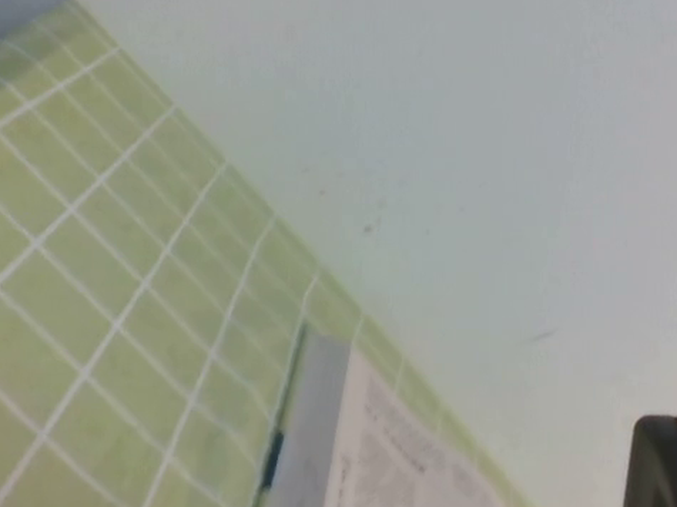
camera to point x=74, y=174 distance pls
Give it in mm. The depth is 406 millimetres.
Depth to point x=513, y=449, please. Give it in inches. Close to 25.2 inches.
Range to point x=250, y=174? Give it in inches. The depth is 21.4 inches.
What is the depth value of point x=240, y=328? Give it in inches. It's about 16.9 inches away.
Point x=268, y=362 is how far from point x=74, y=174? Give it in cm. Close to 12.8 centimetres.
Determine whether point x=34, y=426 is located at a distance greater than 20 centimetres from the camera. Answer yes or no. Yes.
